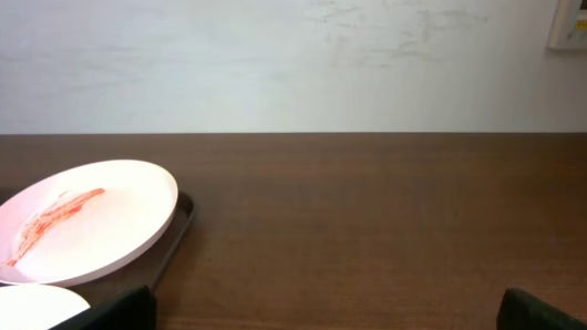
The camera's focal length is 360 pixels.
> Need the left-right offset of the white plate seen at (73,228) wrt the fingertips.
1) 0.266m left
2) 0.266m right
1
> how far is the white plate seen at (73,228) in front of gripper along the direction its pointing
1) 0.429m
2) 0.243m
3) 0.757m
2
